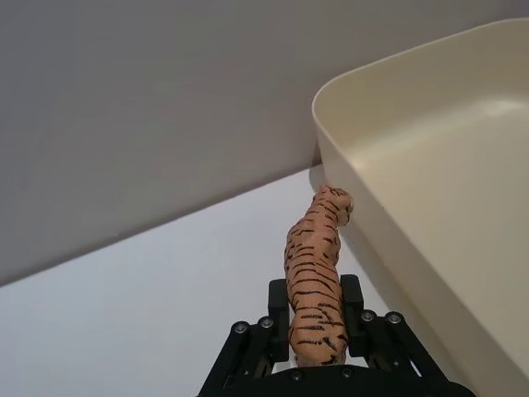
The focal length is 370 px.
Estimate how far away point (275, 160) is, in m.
0.331
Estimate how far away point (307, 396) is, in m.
0.108
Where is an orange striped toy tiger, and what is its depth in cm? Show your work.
Position in the image: (316, 277)
Edge pixels: (285, 275), (339, 276)
Span in the image = √((339 - 285)² + (276 - 275)²) = 54 px
Actual span ≈ 2.4 cm
Distance from the camera = focal length × actual span / span in the image = 370 × 2.4 / 54 = 16.4 cm
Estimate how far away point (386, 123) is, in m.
0.341
